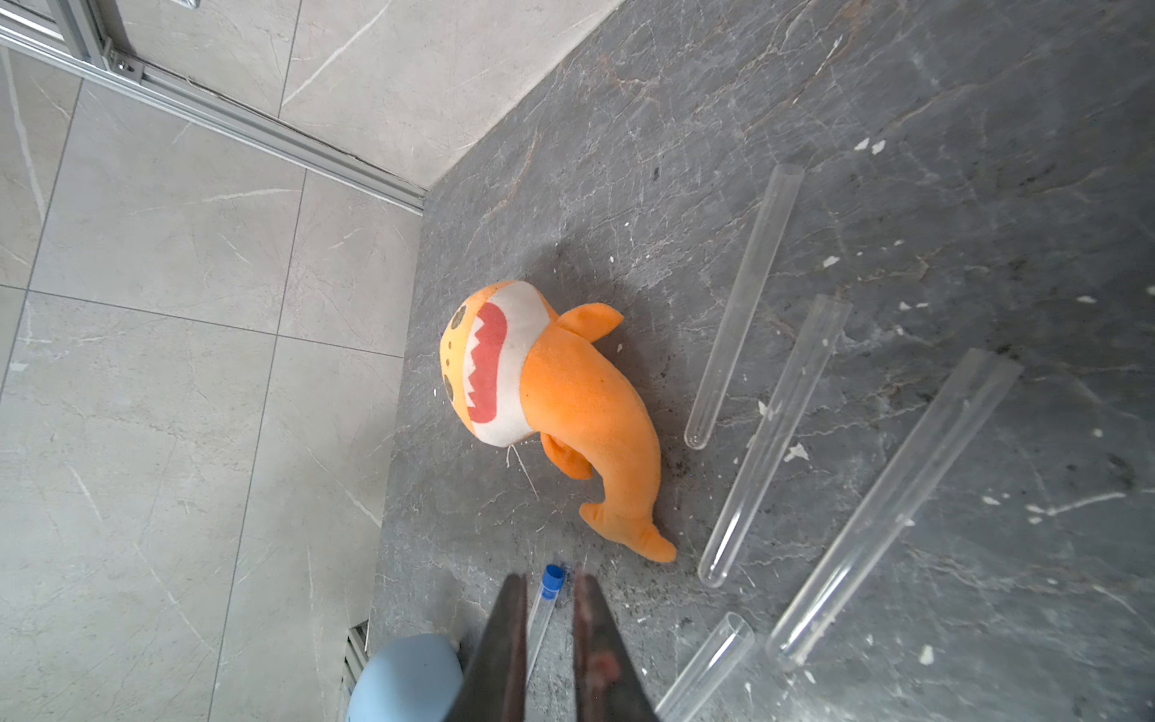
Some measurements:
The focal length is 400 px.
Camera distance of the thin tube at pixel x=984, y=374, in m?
0.149 metres

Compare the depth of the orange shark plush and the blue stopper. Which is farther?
the blue stopper

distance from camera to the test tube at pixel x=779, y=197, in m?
0.213 metres

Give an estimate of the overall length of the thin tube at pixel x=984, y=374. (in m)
0.151 metres

